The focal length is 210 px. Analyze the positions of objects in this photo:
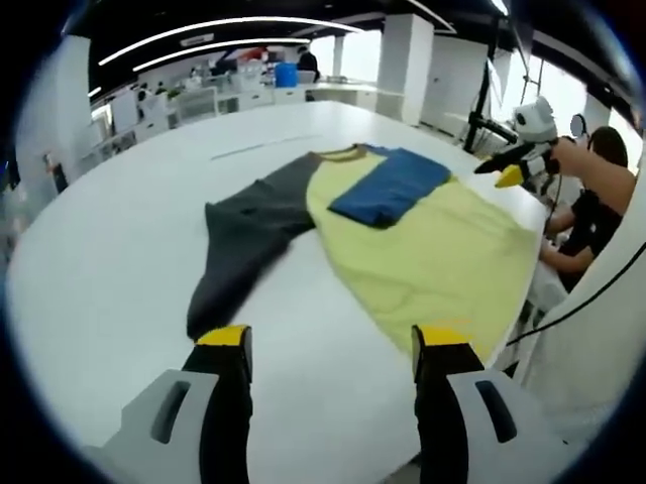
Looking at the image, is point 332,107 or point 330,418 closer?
point 330,418

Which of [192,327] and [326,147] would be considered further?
[326,147]

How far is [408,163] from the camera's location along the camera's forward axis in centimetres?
40.7

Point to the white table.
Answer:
(111,252)

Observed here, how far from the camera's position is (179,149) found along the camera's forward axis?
19.18 inches

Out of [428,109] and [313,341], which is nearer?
[313,341]

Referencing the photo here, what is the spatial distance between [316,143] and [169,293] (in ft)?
1.44

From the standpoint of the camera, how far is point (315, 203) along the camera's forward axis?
286 mm

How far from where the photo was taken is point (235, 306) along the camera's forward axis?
0.17 meters

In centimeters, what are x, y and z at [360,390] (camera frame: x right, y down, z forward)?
(2.2, 11.2, 12.8)

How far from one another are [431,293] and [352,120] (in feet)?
2.28

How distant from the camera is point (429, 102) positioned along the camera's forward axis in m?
3.75

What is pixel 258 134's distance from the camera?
1.749ft

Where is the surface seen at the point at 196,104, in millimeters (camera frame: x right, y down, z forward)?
(-1334, -1329, 1493)

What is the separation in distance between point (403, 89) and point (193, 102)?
3496 millimetres

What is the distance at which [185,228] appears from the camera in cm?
24.2

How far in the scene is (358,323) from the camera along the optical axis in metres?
0.17

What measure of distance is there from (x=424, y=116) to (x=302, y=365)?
5.34m
